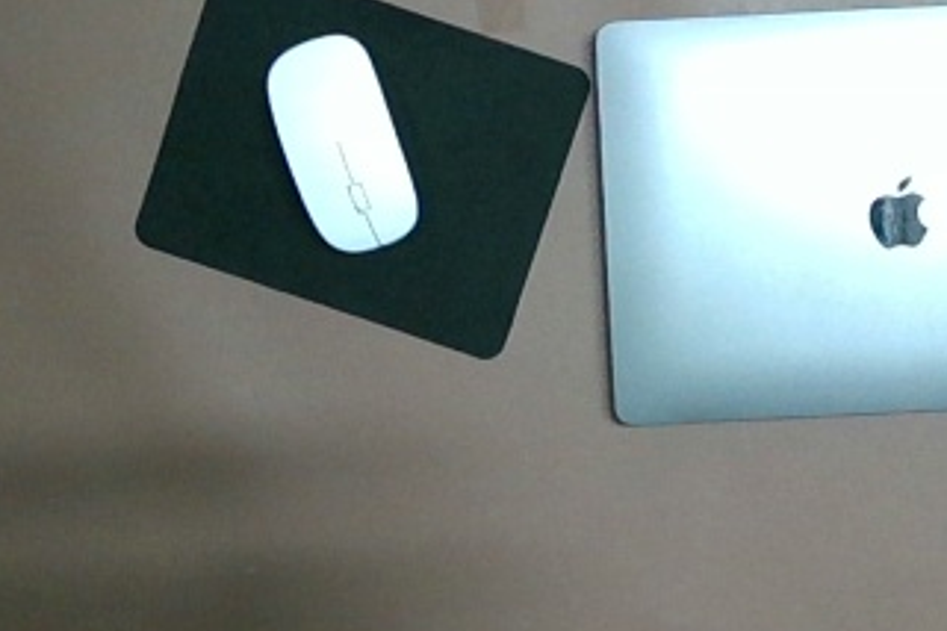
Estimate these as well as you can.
Q: Dragging a cursor across the photo from the right edge to the left edge, which would it pass first, the white mouse or the laptop?
a: the laptop
b: the white mouse
A: a: the laptop
Q: To nest the white mouse onto the laptop, which horizontal direction must the white mouse move as the camera sees it: left or right?
a: right
b: left
A: a: right
